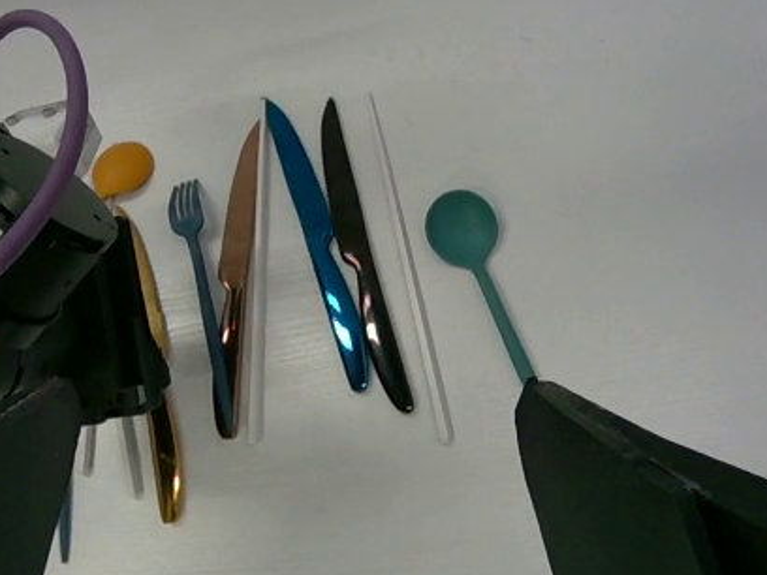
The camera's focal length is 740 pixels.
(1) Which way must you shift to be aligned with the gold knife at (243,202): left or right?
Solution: Left for the gold knife at (243,202).
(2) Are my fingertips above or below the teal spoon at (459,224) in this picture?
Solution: The fingertips appear below the teal spoon at (459,224) in the picture.
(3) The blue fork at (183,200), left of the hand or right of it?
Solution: Going by the photo, left.
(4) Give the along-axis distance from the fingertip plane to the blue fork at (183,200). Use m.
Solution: About 0.287 m along the axis.
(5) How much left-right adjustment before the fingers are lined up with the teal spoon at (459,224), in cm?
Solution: 9.7 cm right, approximately.
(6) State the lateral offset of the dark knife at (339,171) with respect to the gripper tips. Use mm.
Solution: For the dark knife at (339,171): 28 mm right.
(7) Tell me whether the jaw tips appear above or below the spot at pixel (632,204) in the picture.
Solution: The jaw tips appear below the spot at pixel (632,204) in the picture.
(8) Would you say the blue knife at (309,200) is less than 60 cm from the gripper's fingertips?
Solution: yes
